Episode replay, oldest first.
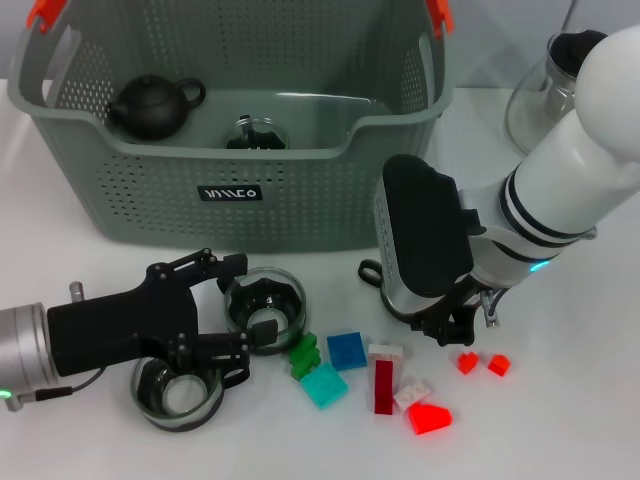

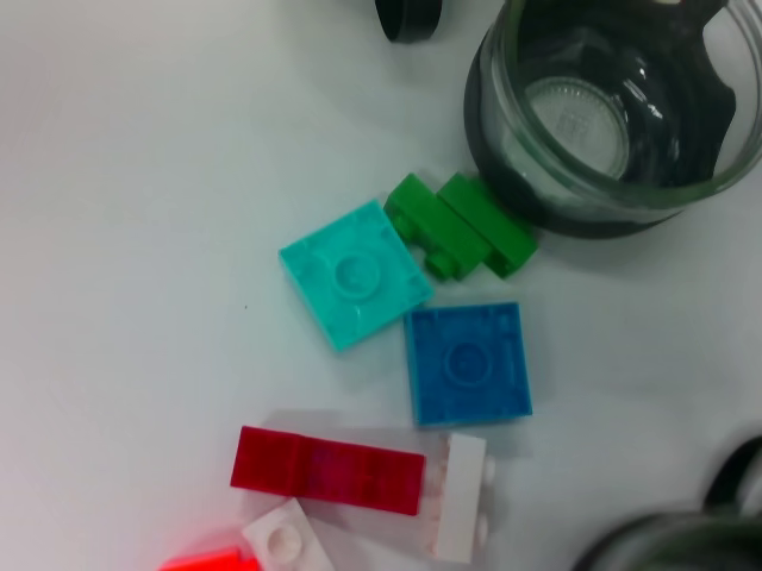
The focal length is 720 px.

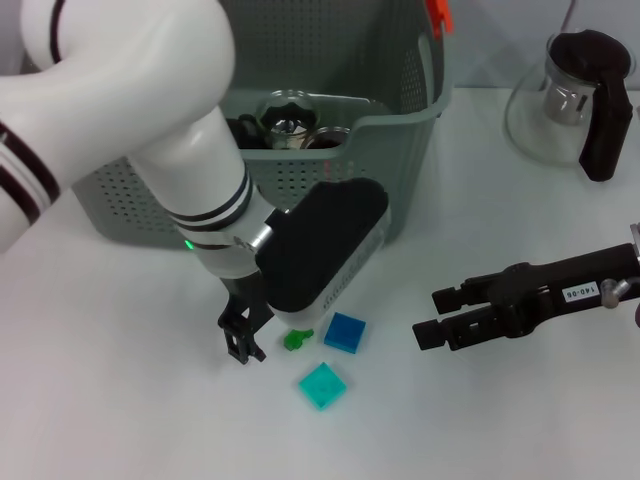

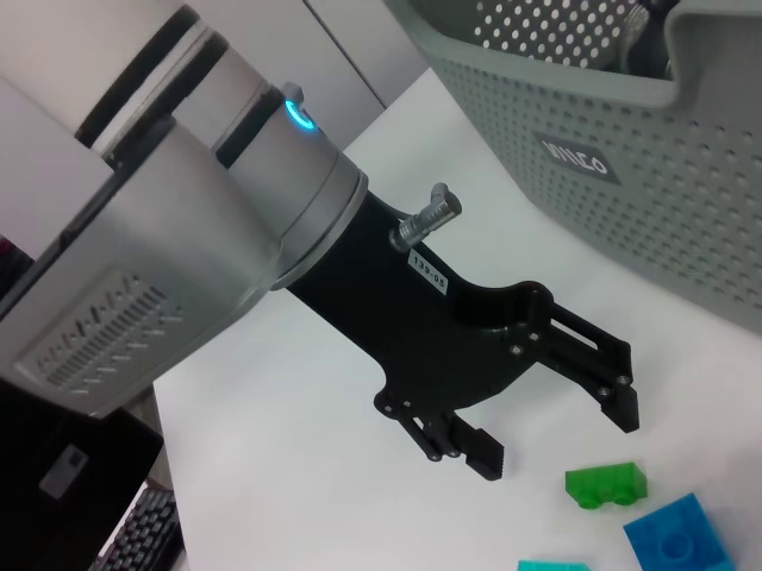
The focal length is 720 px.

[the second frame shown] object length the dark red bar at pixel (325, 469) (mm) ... 48
